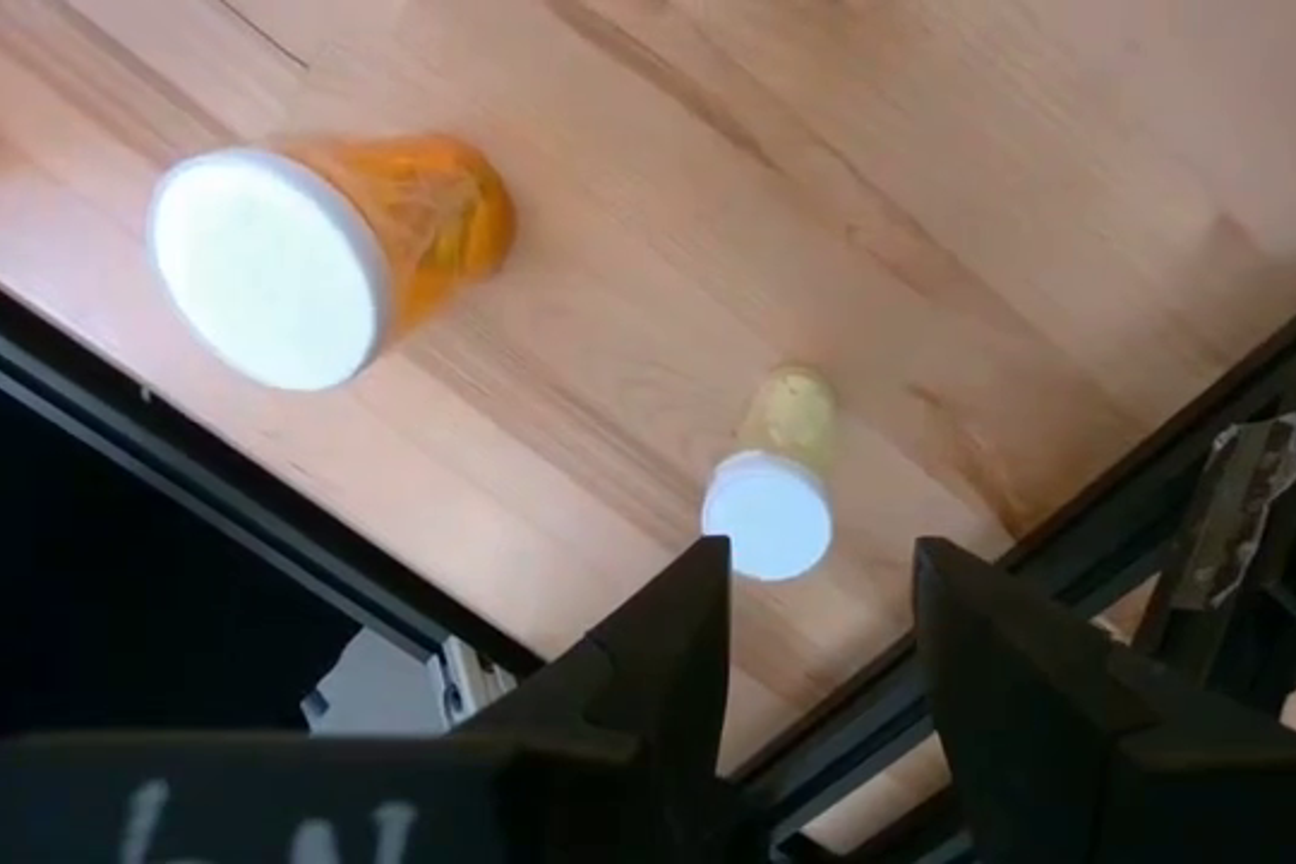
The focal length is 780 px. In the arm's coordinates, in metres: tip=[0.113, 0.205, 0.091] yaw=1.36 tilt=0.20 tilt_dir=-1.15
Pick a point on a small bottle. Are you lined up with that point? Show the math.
Small bottle: at (769, 502)
Spot straight below the gripper: (866, 328)
Offset right in the image: about -0.014 m
Offset up in the image: about -0.014 m
Image right, in the arm's axes = (cos(yaw), sin(yaw)) = (cos(1.36), sin(1.36)) = (0.209, 0.978)
Image up, in the arm's axes = (-sin(yaw), cos(yaw)) = (-0.978, 0.209)
Move = offset right * image right + offset up * image up = -0.014 * (0.209, 0.978) + (-0.014) * (-0.978, 0.209) = (0.011, -0.017) m
Goal = tip + move = (0.113, 0.205) + (0.011, -0.017) = (0.124, 0.188) m
Distance to move = sqrt(0.011^2 + (-0.017)^2) = 0.02025 m
Lined up (within 0.02 m)? 0.02025 >= 0.02, so no
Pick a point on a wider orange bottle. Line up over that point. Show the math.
Wider orange bottle: at (320, 236)
Spot straight below the gripper: (866, 328)
Offset right in the image: about -0.092 m
Offset up in the image: about 0.035 m
Image right, in the arm's axes = (cos(yaw), sin(yaw)) = (cos(1.36), sin(1.36)) = (0.209, 0.978)
Image up, in the arm's axes = (-sin(yaw), cos(yaw)) = (-0.978, 0.209)
Move = offset right * image right + offset up * image up = -0.092 * (0.209, 0.978) + 0.035 * (-0.978, 0.209) = (-0.053, -0.083) m
Goal = tip + move = (0.113, 0.205) + (-0.053, -0.083) = (0.060, 0.122) m
Distance to move = sqrt((-0.053)^2 + (-0.083)^2) = 0.098 m
Lined up already (within 0.02 m)? 0.098 >= 0.02, so no
